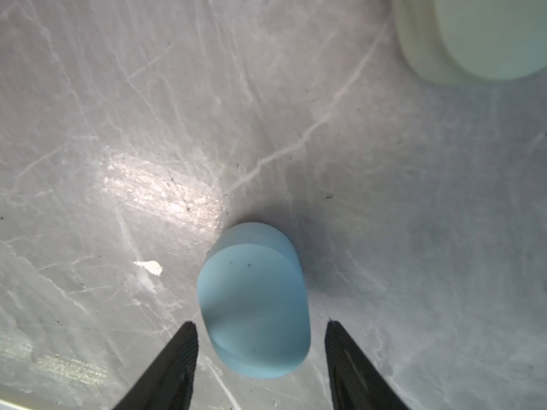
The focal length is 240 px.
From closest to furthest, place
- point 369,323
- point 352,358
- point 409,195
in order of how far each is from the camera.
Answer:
point 352,358
point 409,195
point 369,323

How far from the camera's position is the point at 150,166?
0.095 metres

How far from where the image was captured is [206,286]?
85mm

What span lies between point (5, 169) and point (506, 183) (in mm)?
207

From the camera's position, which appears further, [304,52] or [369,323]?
[369,323]

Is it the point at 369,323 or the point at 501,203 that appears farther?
the point at 369,323

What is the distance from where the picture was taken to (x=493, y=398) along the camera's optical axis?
13.5cm

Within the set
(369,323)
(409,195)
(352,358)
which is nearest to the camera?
(352,358)

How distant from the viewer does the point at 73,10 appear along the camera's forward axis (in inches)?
3.03

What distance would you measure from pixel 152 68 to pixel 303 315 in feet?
0.331

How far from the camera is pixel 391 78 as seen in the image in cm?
8.4

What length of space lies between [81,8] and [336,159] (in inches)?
4.08

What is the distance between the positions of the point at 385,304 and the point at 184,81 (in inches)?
4.96

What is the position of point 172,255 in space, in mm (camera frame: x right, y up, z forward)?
(-48, -22, 109)

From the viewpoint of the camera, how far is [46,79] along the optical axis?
0.084 meters

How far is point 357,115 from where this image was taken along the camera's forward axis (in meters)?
0.088

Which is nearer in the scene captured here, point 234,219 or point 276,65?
point 276,65

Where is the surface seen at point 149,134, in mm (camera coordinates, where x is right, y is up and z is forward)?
(-50, 26, 91)

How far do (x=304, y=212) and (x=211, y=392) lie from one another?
11.9 cm

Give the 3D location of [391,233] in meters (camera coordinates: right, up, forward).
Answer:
(0.050, -0.011, 0.104)

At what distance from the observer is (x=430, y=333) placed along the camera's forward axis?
122 millimetres

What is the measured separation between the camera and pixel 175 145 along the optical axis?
92 millimetres

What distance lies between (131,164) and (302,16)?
0.083 meters
